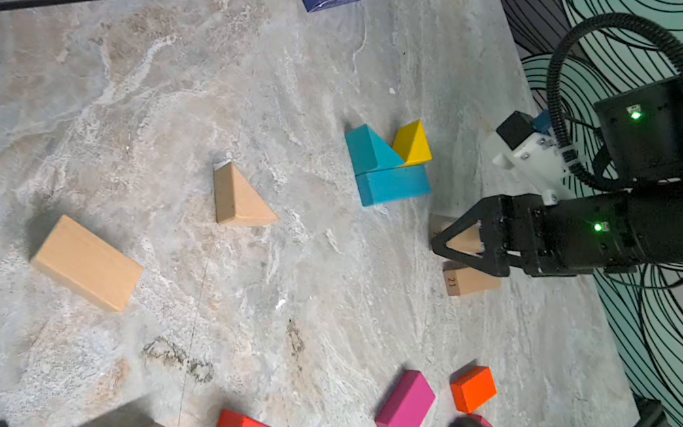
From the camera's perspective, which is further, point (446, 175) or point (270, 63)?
point (446, 175)

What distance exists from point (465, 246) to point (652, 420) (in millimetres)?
438

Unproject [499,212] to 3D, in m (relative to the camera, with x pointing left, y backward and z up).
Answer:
(-0.135, -0.455, 0.002)

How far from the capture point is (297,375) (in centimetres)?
35.5

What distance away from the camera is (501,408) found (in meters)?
0.525

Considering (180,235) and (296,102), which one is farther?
(296,102)

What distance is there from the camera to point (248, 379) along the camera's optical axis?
1.062 ft

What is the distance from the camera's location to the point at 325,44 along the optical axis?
450mm

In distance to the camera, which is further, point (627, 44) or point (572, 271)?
point (627, 44)

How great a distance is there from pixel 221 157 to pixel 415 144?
0.208m

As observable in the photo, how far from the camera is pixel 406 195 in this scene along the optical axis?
46.4cm

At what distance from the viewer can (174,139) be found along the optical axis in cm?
31.3

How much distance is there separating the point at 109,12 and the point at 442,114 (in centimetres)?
39.3

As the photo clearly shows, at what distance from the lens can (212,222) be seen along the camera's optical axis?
1.066ft

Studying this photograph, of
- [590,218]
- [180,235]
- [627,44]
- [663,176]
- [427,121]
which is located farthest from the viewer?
[627,44]

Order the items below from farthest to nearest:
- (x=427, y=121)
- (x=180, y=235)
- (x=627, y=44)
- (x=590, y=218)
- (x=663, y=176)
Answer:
(x=627, y=44)
(x=427, y=121)
(x=590, y=218)
(x=663, y=176)
(x=180, y=235)

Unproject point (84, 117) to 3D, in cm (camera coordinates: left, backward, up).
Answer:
(17.6, -26.8, 6.2)

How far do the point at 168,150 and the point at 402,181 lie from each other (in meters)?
0.240

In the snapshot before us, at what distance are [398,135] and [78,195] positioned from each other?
330 millimetres

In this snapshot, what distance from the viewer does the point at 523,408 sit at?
551 millimetres

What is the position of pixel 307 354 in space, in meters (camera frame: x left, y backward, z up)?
(0.031, -0.366, -0.106)

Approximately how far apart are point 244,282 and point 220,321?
0.035m

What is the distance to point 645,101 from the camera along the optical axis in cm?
36.0
